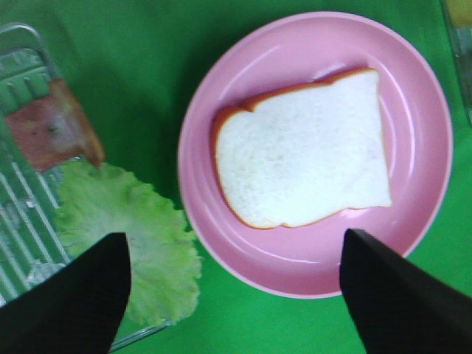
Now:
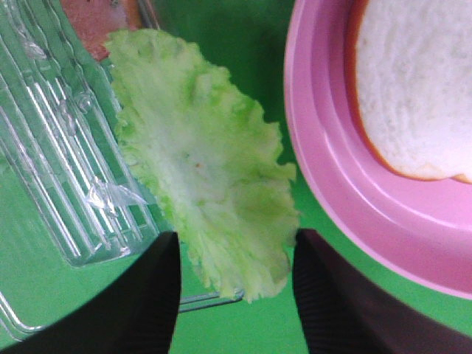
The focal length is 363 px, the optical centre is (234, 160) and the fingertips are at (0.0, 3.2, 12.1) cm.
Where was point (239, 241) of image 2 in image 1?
[164, 284]
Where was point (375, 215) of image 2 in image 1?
[243, 255]
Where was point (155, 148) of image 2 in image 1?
[95, 231]
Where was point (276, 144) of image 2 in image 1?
[183, 221]
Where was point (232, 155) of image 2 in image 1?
[157, 230]
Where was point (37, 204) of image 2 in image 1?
out of view
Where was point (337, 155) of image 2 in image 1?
[216, 220]
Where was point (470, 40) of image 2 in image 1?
[273, 151]
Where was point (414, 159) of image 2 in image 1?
[258, 217]
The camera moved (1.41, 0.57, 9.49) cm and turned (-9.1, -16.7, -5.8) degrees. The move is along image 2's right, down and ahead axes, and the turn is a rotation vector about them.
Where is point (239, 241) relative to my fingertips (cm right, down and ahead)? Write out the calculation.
In image 1: (164, 284)
Lens distortion: small, but there's too little parallax to triangulate reliably
Depth: about 13.6 cm
Right of the camera = (x - centre x) * depth / focal length = (239 - 234) * 13.6 / 363 = 0.2 cm
Down from the camera = (y - centre y) * depth / focal length = (241 - 160) * 13.6 / 363 = 3.0 cm
From the fingertips = (right, down, depth) - fingertips = (0.2, 3.0, 13.6) - (0.0, 3.2, 12.1) = (0.2, -0.2, 1.5) cm
Would closing now pinch that exact spot? maybe
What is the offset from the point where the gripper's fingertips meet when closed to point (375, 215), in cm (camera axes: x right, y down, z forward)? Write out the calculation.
In image 1: (243, 255)
Lens distortion: small
Corrected for the turn = (243, 255) rotated by (9.1, 16.7, 5.8) degrees = (344, 204)
Disparity in x = 344 - 375 = -31 px
Pixels from centre = 344 - 234 = 110 px
Depth = (focal length * move right - pixels from centre * move ahead) / disparity = (363 * 1.41 - 110 * 9.49) / (-31) = (511.83 - 1043.9) / (-31) = -532.07 / (-31) = 17.2 cm
Right of the camera = (x - centre x) * depth / focal length = (375 - 234) * 17.2 / 363 = 6.7 cm
Down from the camera = (y - centre y) * depth / focal length = (215 - 160) * 17.2 / 363 = 2.6 cm
From the fingertips = (right, down, depth) - fingertips = (6.7, 2.6, 17.2) - (0.0, 3.2, 12.1) = (6.7, -0.6, 5.1) cm
Would closing now pinch that exact spot? no
